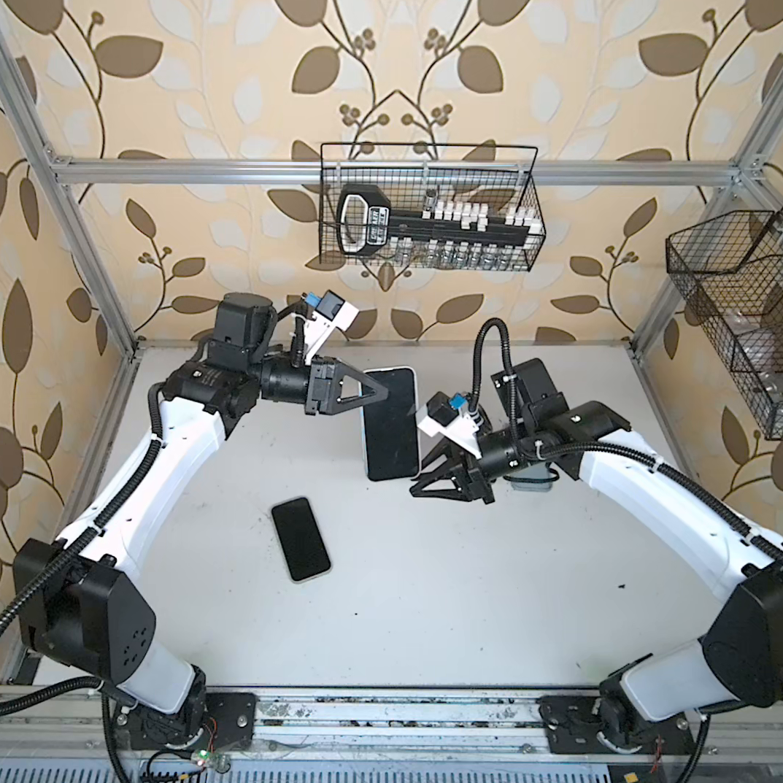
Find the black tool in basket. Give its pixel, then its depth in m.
(367, 221), 0.848 m
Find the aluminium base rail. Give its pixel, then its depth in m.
(475, 725), 0.760 m
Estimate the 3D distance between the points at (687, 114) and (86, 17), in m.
0.942
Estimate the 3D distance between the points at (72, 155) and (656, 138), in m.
0.998
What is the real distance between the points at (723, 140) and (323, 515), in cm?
93.2
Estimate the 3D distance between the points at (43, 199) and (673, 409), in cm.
131.0
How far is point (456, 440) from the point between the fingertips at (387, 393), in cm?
10.2
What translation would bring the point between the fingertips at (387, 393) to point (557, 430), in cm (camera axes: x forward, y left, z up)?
-8.7, -17.8, -4.0
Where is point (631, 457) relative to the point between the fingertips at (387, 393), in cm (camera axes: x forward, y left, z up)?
-13.9, -23.1, -6.5
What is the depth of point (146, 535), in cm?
47.3
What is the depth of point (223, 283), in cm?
113.4
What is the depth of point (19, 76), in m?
0.832
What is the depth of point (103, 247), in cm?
107.3
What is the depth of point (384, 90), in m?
0.850
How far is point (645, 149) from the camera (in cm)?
91.9
